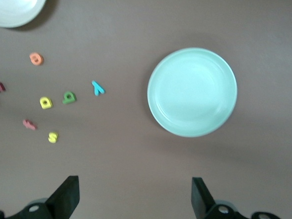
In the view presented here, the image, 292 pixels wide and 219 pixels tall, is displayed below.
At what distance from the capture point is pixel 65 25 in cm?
43.3

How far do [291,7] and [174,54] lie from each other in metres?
0.264

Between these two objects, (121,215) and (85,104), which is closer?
(85,104)

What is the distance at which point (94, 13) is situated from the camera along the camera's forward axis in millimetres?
424

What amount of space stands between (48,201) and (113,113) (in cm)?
36.4

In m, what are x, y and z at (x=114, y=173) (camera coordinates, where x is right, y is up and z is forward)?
(-0.086, -0.171, 0.515)

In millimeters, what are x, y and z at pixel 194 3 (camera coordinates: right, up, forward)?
(102, 227, 407)

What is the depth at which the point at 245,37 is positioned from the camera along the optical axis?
417 millimetres

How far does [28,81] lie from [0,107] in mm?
107

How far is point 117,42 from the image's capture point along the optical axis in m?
0.436

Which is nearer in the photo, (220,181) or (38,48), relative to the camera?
(38,48)

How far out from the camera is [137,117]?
18.68 inches

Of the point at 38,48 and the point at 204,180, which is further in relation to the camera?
the point at 204,180

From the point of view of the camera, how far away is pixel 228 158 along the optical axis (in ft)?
1.591

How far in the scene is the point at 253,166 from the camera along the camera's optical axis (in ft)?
1.594

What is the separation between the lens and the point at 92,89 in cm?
46.5

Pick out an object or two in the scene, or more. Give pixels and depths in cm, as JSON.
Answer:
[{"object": "green plate", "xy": [193, 92], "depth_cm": 44.6}]

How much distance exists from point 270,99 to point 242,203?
0.290 m
